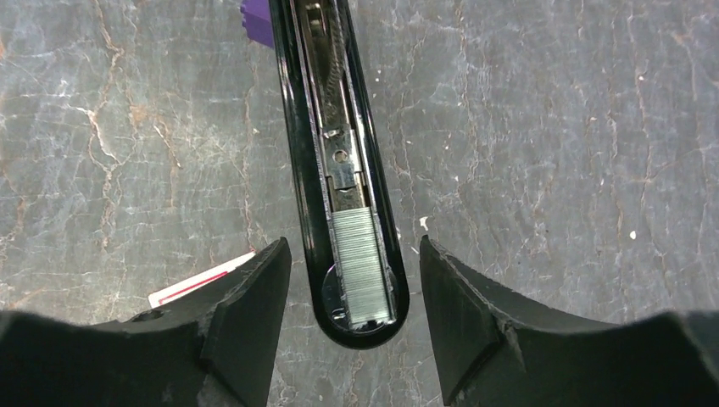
point x=55, y=229 depth from viewpoint: 8.8 in
point x=221, y=290 depth from viewpoint: 3.6 in
point x=666, y=225 depth from viewpoint: 13.3 in
point x=27, y=147 depth from viewpoint: 8.9 in
point x=81, y=96 depth from viewpoint: 9.4 in
